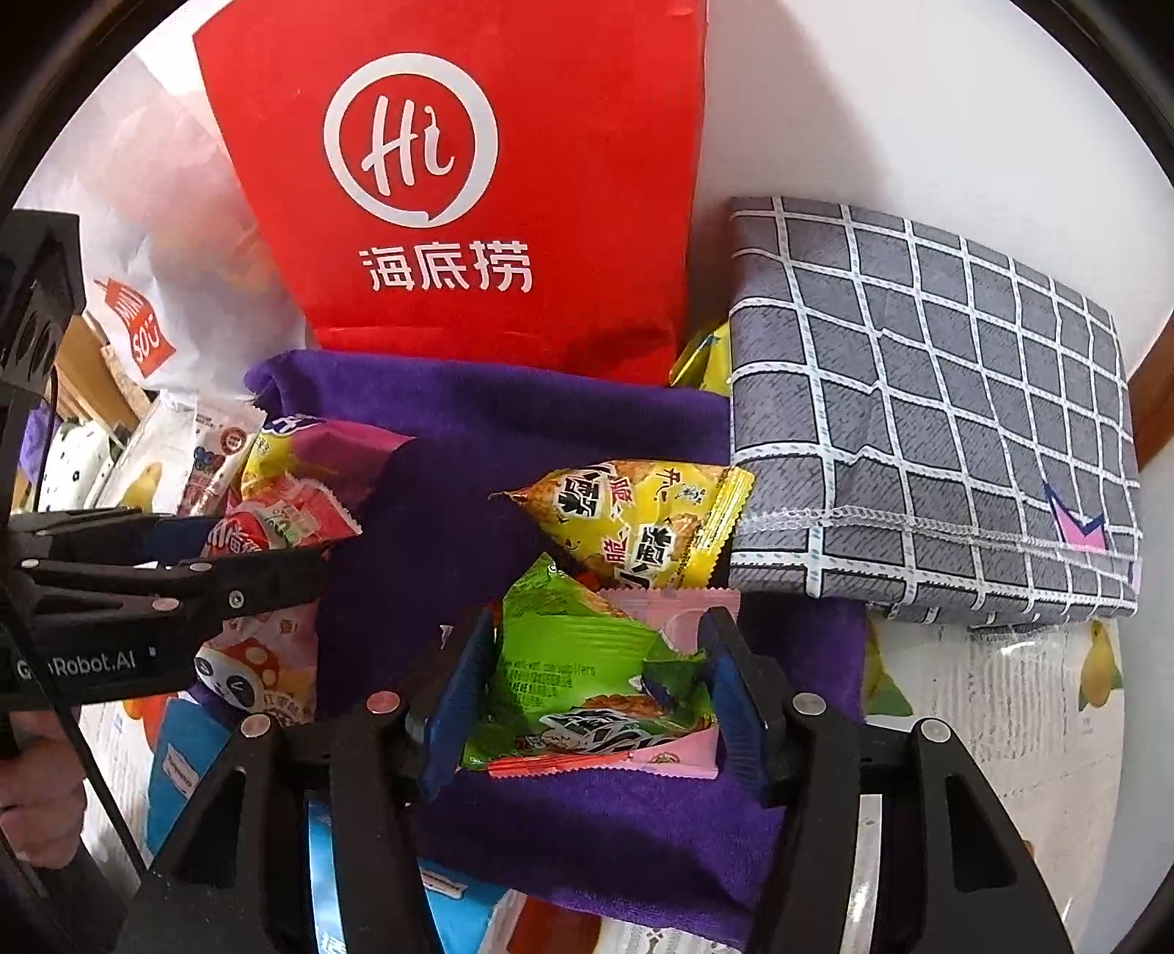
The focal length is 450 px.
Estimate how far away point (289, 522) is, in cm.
13.1
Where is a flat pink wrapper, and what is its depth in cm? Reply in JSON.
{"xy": [661, 764], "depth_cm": 14.4}
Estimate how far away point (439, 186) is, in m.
0.143
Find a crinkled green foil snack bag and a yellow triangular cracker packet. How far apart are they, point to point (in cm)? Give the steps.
Crinkled green foil snack bag: at (580, 661), depth ≈ 9.7 cm
Yellow triangular cracker packet: at (639, 522), depth ≈ 15.9 cm
Gap across the image ≈ 3.4 cm
Depth gap = 15.9 - 9.7 = 6.2 cm
Distance = sqrt(gap across the image^2 + depth gap^2) = sqrt(3.4^2 + 6.2^2) = 7.1 cm
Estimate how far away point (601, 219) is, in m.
0.151
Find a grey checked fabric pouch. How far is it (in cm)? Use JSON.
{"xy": [932, 412], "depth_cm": 16.9}
